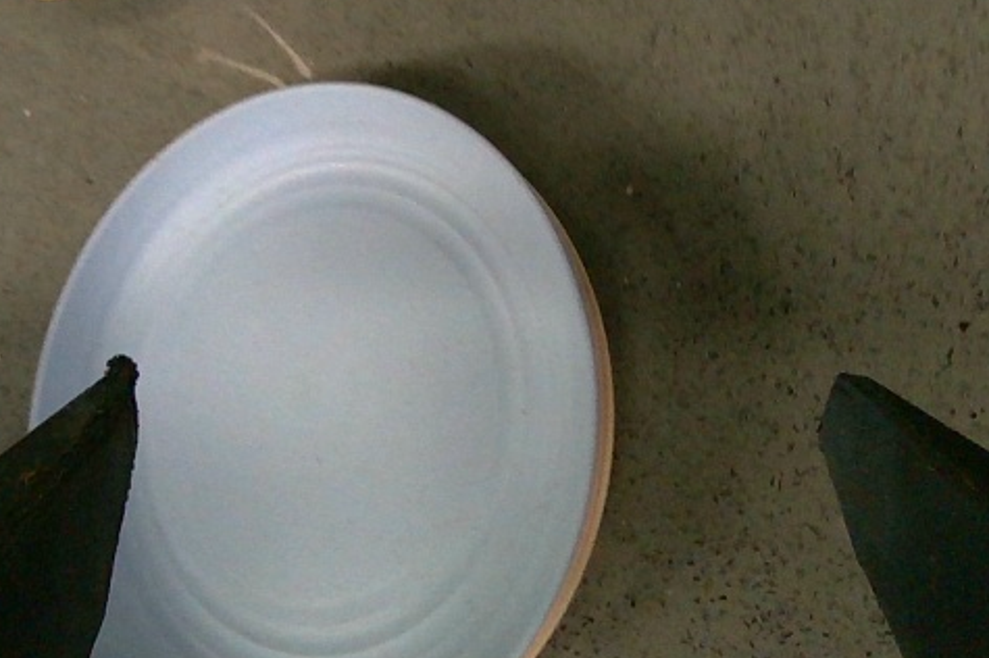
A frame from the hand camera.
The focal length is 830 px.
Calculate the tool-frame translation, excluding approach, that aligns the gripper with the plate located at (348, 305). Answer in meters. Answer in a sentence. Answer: Go 0.027 metres left and 0.106 metres down.
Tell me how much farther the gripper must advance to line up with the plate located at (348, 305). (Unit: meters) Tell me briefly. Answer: 0.162 metres or so.
